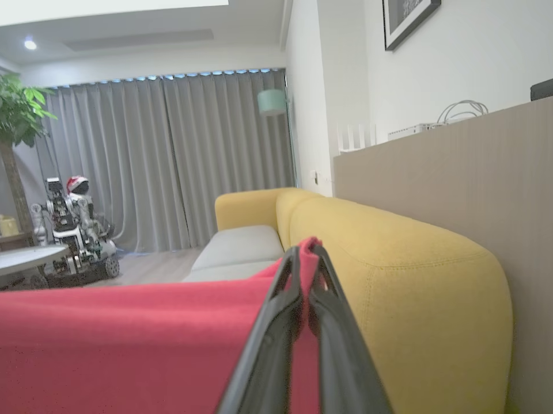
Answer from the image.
Query: Camera-to-yellow backrest at (393, 276) range (centimetres)?
Result: 45
Query: Camera-to-spot at (314, 20) range (centimetres)?
Result: 170
Query: Camera-to-spot at (140, 176) range (centimetres)?
Result: 332
